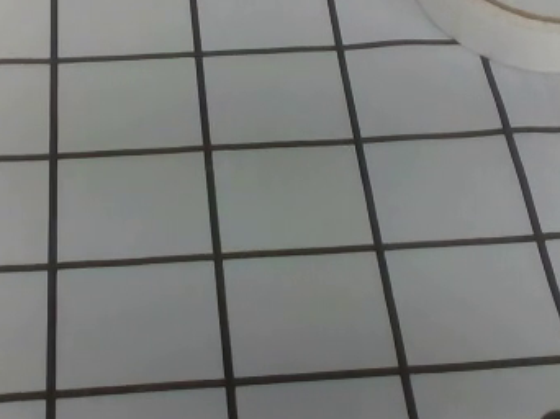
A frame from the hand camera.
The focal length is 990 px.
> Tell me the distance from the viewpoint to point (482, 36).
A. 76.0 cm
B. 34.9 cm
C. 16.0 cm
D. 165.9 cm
B.
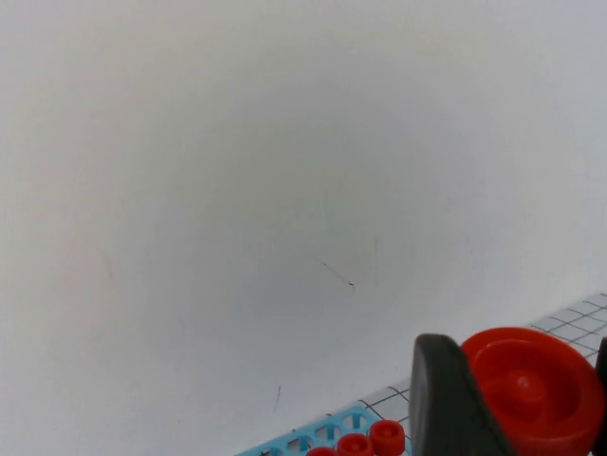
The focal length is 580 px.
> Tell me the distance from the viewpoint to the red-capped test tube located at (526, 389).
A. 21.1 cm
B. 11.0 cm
B.
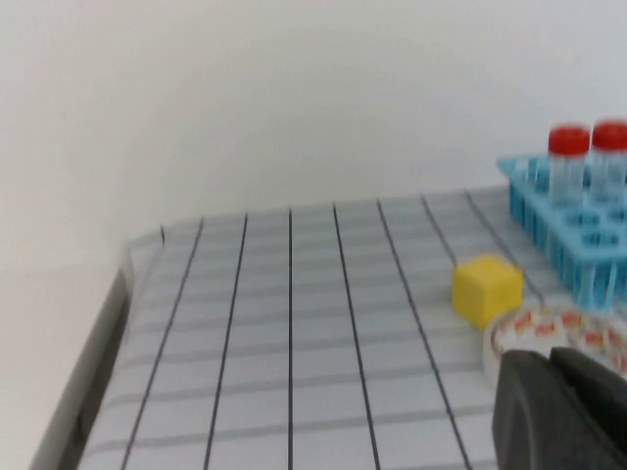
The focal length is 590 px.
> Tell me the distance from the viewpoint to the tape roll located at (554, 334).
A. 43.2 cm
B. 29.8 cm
A.
